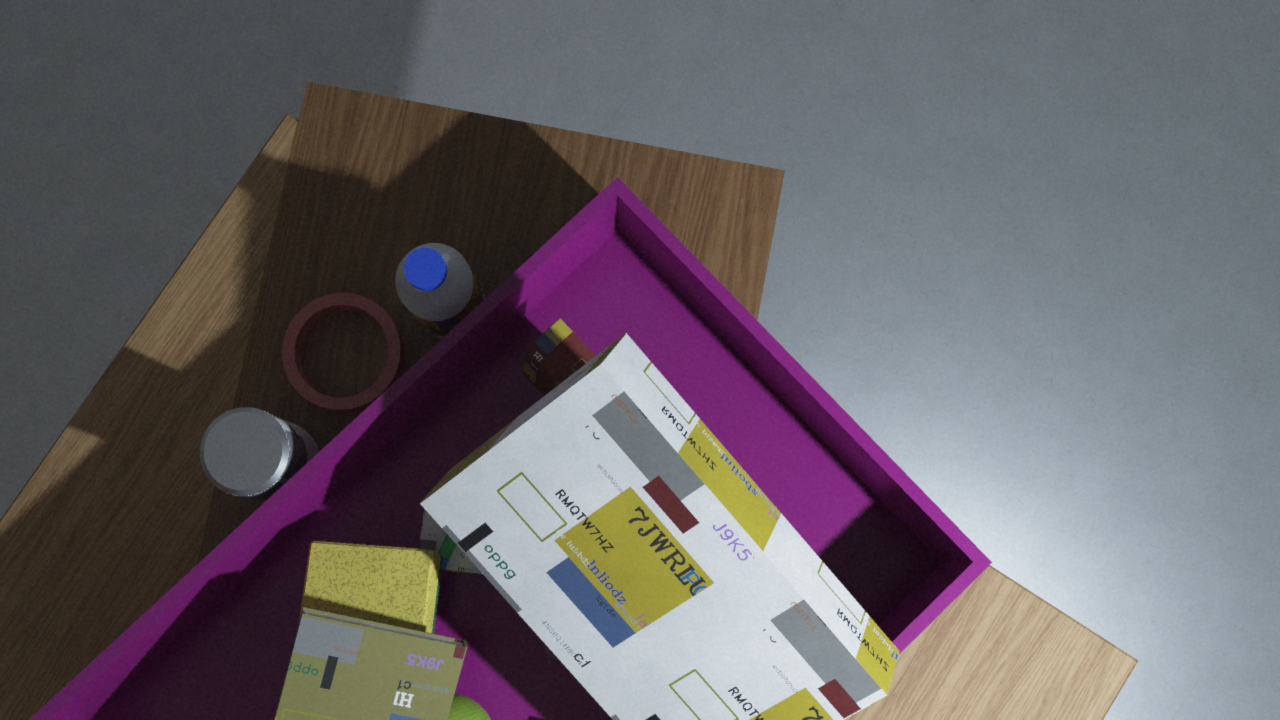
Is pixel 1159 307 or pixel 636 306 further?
pixel 1159 307

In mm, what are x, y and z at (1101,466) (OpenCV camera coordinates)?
(577, 133, 1920)

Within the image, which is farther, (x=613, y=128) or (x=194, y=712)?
(x=613, y=128)

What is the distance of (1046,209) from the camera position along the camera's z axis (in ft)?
6.45

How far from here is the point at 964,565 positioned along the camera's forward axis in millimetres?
1143

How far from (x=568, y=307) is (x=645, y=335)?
6.8cm

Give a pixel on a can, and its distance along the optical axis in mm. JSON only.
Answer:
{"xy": [254, 452], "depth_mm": 1133}

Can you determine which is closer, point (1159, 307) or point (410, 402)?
point (410, 402)

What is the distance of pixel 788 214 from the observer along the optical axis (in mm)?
1964

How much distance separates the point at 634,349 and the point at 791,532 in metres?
0.17

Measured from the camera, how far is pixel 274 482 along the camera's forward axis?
113.4 centimetres

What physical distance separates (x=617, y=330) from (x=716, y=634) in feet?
1.00

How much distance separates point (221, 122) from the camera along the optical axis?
1.98 meters

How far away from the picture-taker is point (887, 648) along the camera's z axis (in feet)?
3.53

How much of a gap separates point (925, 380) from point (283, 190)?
0.94 metres

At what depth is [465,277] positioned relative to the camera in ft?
3.79

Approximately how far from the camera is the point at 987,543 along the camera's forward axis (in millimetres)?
1906

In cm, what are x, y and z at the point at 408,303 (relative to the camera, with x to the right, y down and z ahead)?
(-17.4, -4.3, 115.5)
